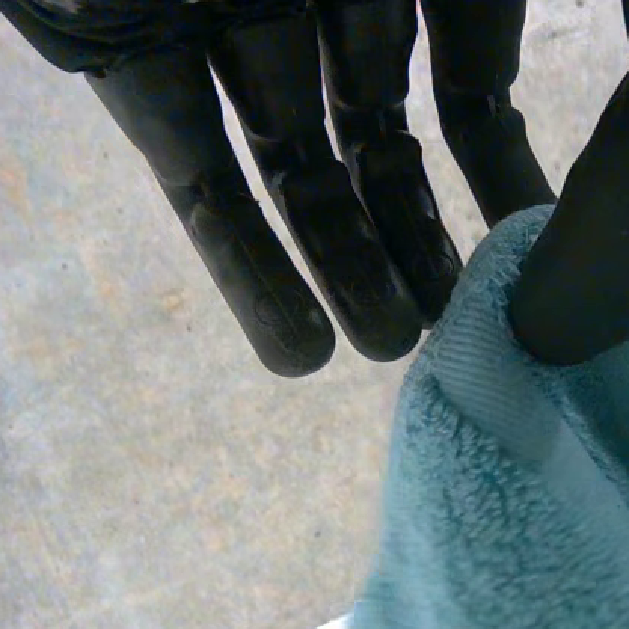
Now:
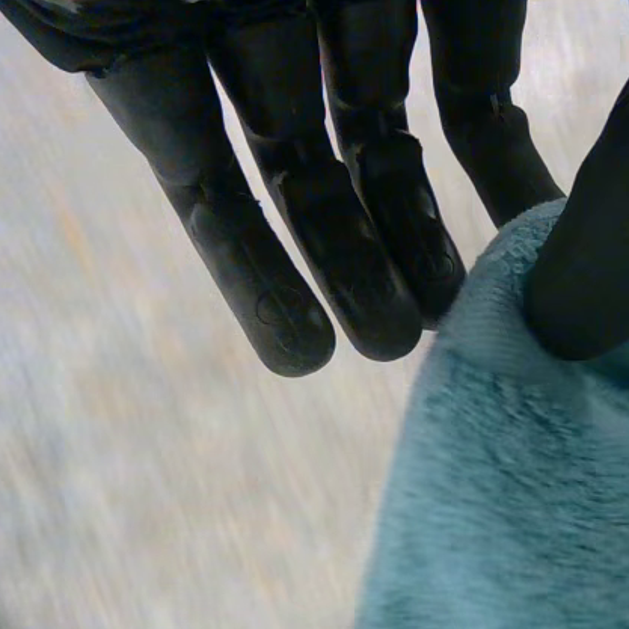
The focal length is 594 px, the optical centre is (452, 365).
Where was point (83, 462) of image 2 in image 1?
[26, 407]
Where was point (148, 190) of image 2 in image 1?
[91, 133]
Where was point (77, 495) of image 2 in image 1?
[20, 441]
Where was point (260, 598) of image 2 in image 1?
[208, 543]
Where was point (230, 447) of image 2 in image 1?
[177, 394]
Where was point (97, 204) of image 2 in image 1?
[37, 144]
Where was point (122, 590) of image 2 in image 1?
[68, 535]
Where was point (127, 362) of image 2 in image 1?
[71, 308]
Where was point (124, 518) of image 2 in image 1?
[69, 464]
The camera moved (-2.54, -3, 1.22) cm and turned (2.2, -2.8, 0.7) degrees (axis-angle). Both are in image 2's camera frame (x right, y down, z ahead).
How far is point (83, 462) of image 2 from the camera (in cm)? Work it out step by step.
Match in image 1: (26, 407)
Lens distortion: small
Corrected for the turn = (26, 407) rotated by (-2.2, 2.8, -0.7) degrees = (68, 433)
Disparity in y = 433 - 462 = -29 px
Pixels from centre = 433 - 365 = 68 px
Depth = (focal length · move down - pixels from centre · move ahead) / disparity = (594 · (-3) - 68 · 1.22) / (-29) = (-1782 - 82.96) / (-29) = -1864.96 / (-29) = 64.3 cm
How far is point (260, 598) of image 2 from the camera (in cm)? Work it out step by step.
Match in image 1: (208, 543)
Lens distortion: small
Corrected for the turn = (208, 543) rotated by (-2.2, 2.8, -0.7) degrees = (241, 567)
Disparity in y = 567 - 598 = -31 px
Pixels from centre = 567 - 365 = 202 px
Depth = (focal length · move down - pixels from centre · move ahead) / disparity = (594 · (-3) - 202 · 1.22) / (-31) = (-1782 - 246.44) / (-31) = -2028.44 / (-31) = 65.4 cm
